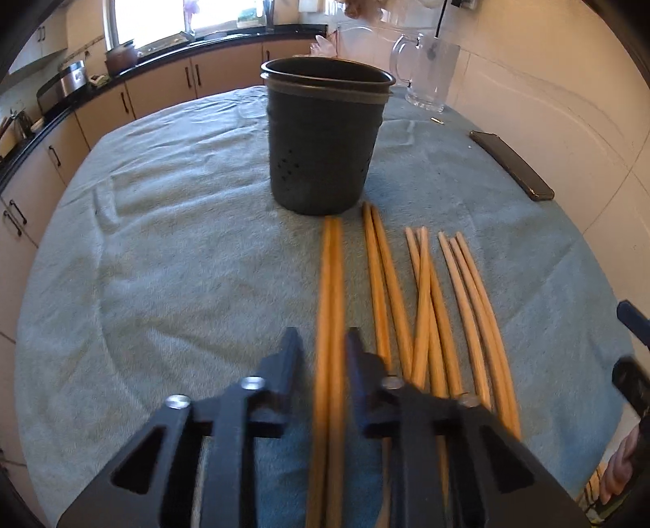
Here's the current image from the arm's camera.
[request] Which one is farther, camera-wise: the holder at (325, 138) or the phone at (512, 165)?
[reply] phone
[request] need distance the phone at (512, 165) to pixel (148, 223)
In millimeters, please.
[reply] 452
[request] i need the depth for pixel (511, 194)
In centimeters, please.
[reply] 23.3
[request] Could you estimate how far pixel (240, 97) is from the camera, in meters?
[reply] 0.326
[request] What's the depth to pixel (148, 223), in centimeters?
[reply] 16.5
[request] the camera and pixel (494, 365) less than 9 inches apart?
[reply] yes
